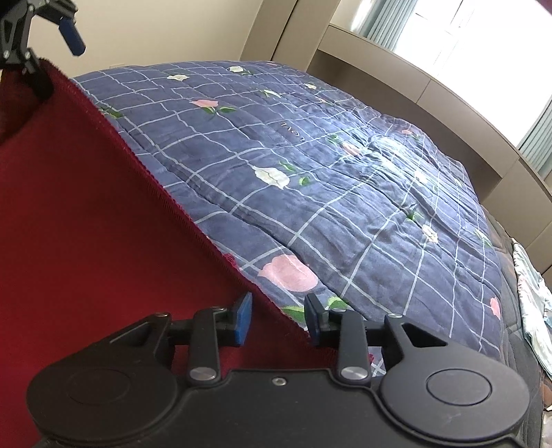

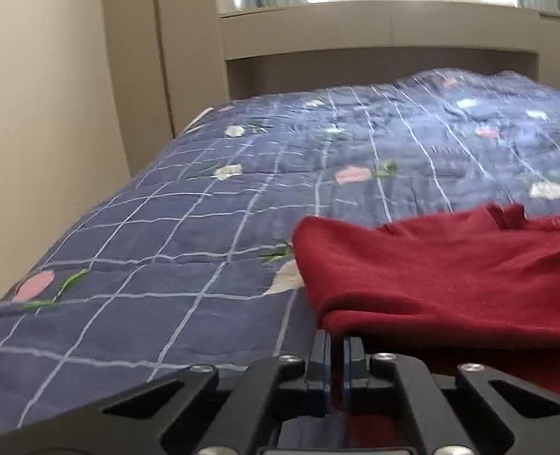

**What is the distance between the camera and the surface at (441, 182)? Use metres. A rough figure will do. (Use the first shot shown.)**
About 0.59 meters

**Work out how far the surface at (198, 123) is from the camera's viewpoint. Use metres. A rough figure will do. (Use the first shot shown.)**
About 0.35 meters

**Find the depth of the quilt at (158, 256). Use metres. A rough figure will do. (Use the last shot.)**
About 0.33 meters

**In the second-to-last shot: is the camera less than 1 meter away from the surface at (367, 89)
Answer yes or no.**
No

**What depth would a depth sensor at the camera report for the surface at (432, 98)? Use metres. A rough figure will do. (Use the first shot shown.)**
About 1.11 meters

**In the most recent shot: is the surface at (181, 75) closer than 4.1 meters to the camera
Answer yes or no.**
Yes

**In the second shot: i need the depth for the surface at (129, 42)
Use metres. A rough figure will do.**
About 1.58 meters

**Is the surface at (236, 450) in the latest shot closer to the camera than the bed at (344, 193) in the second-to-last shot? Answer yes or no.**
Yes

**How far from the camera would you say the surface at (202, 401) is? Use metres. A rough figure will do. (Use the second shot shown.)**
About 0.08 meters

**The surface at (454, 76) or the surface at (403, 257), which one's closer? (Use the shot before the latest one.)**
The surface at (403, 257)

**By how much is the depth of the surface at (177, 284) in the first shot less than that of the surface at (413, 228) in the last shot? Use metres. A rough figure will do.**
0.16 meters

